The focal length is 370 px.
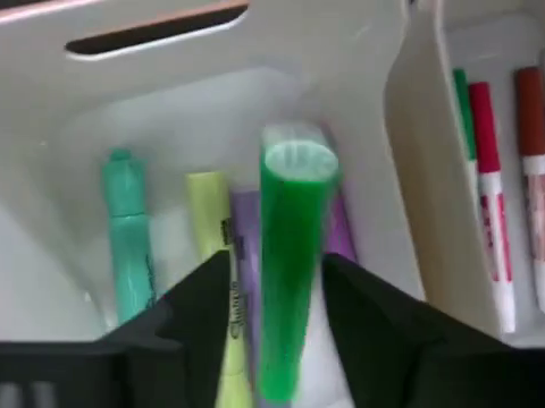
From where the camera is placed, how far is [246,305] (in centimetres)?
16.4

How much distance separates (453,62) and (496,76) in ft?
0.09

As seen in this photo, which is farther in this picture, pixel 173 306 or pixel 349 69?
pixel 349 69

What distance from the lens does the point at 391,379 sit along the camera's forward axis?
0.07 metres

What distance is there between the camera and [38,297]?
0.12 m

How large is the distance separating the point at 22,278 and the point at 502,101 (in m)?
0.24

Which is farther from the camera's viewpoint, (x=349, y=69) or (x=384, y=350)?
(x=349, y=69)

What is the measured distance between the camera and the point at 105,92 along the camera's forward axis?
0.473 ft

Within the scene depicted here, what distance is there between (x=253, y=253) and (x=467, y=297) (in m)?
0.08

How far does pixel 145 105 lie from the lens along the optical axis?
0.16 m

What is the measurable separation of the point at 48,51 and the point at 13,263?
0.07m

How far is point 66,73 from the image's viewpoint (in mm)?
117

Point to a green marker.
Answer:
(287,261)

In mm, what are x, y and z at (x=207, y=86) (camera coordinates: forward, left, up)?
(168, 30, 54)

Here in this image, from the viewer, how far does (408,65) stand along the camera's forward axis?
4.74 inches

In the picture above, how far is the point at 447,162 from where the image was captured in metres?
0.12

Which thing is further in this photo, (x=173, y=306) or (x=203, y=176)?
(x=203, y=176)

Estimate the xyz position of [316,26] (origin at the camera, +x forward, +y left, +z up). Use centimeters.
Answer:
(13.1, -1.5, 6.3)
